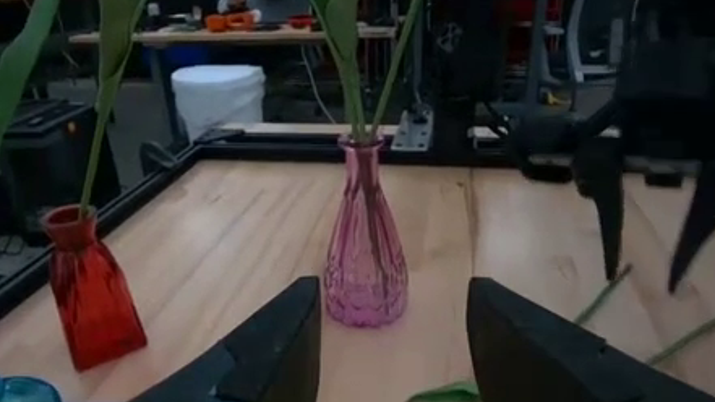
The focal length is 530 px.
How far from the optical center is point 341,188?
660mm

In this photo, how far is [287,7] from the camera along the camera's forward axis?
9.841ft

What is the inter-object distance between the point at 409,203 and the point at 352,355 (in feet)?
0.87

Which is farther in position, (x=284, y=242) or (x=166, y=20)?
(x=166, y=20)

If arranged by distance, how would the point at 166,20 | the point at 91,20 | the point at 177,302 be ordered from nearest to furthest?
the point at 177,302 → the point at 166,20 → the point at 91,20

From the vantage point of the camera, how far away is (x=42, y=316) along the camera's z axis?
436mm

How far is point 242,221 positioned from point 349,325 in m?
0.23

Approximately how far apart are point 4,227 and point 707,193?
8.902ft

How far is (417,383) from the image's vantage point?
1.154 feet

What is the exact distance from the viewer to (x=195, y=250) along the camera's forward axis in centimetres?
53.0

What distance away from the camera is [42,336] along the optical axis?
413 millimetres

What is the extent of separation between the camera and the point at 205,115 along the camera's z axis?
2.56 metres

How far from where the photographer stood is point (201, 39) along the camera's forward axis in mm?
2785

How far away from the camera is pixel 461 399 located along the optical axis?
334mm

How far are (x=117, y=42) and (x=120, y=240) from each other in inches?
12.35

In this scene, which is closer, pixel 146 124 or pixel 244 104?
pixel 244 104

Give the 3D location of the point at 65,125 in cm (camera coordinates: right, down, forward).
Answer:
(-124.3, -32.0, 222.0)

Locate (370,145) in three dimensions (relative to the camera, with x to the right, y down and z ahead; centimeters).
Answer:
(0.9, -3.9, 37.1)

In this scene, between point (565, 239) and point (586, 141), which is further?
point (565, 239)

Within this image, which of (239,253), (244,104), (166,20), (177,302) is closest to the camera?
(177,302)

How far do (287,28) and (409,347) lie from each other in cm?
264.8

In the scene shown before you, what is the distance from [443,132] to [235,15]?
2.48 m

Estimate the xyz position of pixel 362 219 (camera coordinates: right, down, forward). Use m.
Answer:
(0.003, 0.014, 0.391)
